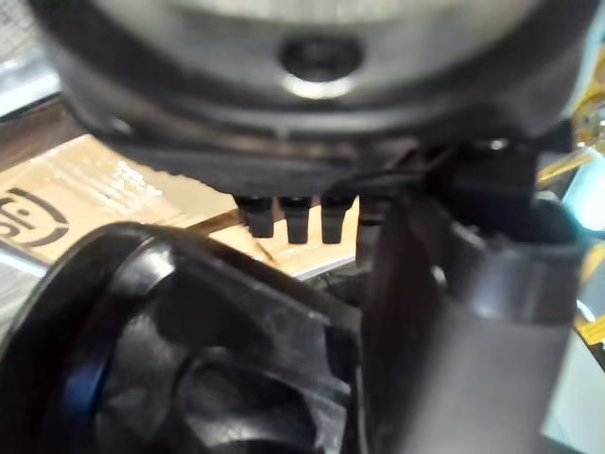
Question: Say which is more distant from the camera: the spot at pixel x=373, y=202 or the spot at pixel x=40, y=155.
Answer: The spot at pixel x=40, y=155.

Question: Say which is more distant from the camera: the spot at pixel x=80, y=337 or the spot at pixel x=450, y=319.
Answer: The spot at pixel x=80, y=337.

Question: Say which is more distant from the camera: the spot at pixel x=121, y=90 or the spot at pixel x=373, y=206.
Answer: The spot at pixel x=373, y=206.

